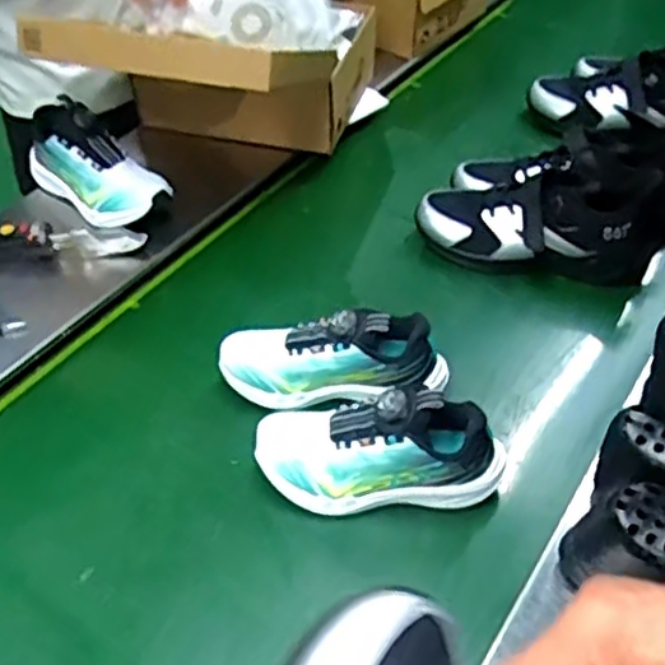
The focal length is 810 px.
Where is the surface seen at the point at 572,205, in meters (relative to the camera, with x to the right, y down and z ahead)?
(0.284, -0.149, 0.959)

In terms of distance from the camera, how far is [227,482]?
2.603 feet

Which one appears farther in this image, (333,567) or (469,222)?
(469,222)

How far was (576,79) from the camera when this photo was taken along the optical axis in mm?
1252

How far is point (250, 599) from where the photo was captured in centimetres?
71.3

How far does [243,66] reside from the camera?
85.6 centimetres

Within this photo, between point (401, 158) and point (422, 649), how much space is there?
924 mm

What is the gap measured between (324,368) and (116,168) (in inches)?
16.43

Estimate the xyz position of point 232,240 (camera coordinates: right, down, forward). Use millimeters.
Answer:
(-130, -120, 1068)

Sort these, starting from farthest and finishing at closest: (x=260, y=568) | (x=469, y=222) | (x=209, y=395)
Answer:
1. (x=469, y=222)
2. (x=209, y=395)
3. (x=260, y=568)

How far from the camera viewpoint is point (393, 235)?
1112mm

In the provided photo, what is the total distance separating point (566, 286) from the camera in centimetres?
101.8

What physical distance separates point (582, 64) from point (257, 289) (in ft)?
2.135

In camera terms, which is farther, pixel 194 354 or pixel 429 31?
pixel 429 31

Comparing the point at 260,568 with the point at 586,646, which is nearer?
the point at 586,646

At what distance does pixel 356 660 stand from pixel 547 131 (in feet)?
3.347

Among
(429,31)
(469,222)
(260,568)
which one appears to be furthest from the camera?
(429,31)

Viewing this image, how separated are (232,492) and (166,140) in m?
0.650

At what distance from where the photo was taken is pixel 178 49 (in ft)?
2.841

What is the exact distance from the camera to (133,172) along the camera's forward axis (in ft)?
3.373

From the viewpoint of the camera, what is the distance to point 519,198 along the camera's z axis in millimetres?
982

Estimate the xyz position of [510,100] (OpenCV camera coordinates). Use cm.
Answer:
(29.8, -38.8, 137.0)

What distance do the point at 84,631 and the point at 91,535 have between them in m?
0.096
